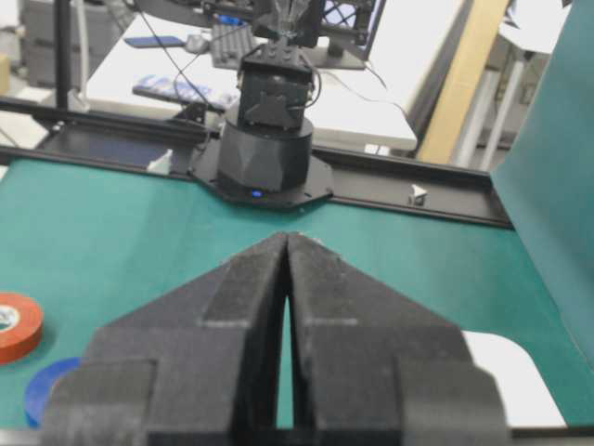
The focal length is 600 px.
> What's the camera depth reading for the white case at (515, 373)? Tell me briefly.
Close to 54.1 cm.
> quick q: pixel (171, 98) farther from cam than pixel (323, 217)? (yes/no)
Yes.
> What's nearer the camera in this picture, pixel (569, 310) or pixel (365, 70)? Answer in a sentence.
The closer one is pixel (569, 310).
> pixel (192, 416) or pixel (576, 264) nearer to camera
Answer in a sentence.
That would be pixel (192, 416).
